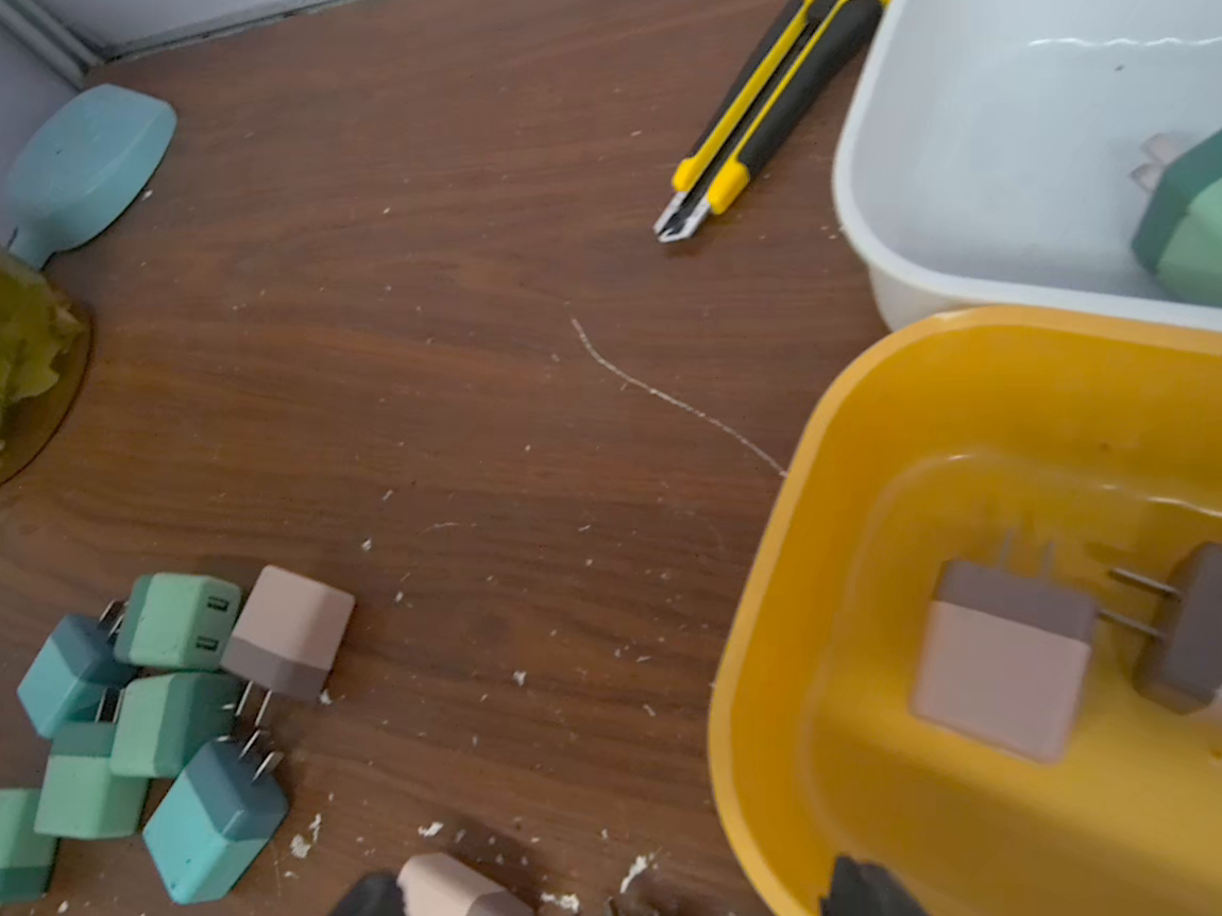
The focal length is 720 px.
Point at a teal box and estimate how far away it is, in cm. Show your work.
Position in the image: (211, 827)
Edge pixels: (167, 794), (254, 859)
Size in pixels = √((254 − 167)² + (859 − 794)²) = 109 px
True size ≈ 4.6 cm
Distance from the camera = focal length × true size / size in pixels = 720 × 4.6 / 109 = 30.4 cm
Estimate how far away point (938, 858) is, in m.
0.22
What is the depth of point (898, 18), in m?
0.25
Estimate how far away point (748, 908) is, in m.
0.24
